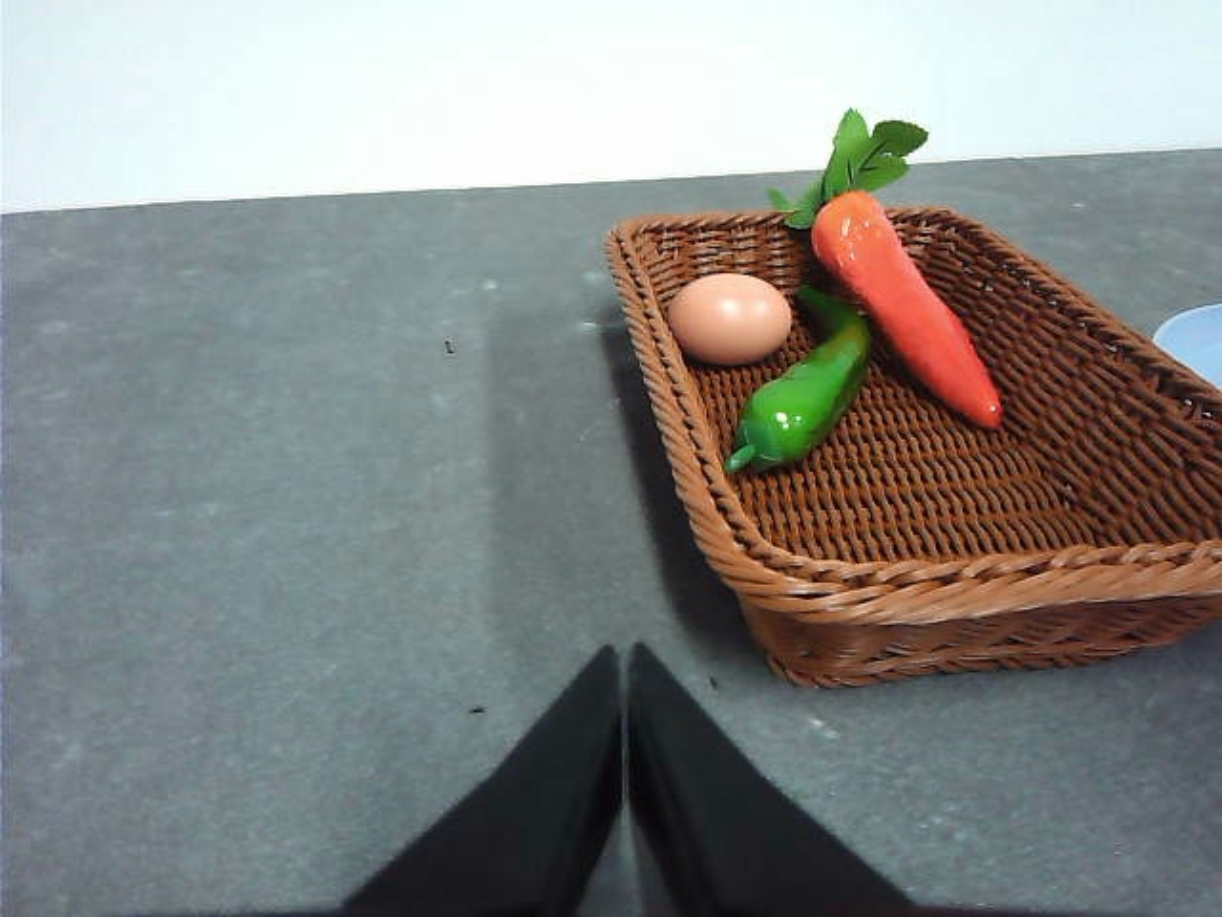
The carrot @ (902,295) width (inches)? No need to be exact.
About 1 inch across.
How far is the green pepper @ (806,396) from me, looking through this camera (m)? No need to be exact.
About 0.35 metres.
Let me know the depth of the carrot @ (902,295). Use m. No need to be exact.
I'd say 0.41 metres.
